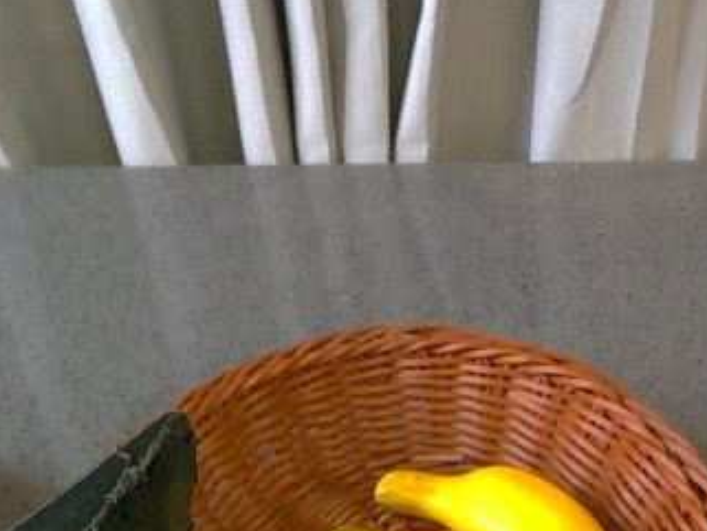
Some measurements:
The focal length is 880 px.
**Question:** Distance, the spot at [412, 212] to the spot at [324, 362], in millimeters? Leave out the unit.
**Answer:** 244

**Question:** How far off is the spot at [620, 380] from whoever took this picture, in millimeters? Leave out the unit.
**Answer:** 439

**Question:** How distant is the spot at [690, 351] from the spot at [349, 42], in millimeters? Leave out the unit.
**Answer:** 303

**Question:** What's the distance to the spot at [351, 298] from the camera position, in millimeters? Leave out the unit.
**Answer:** 524

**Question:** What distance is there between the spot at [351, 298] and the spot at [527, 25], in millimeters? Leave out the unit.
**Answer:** 231

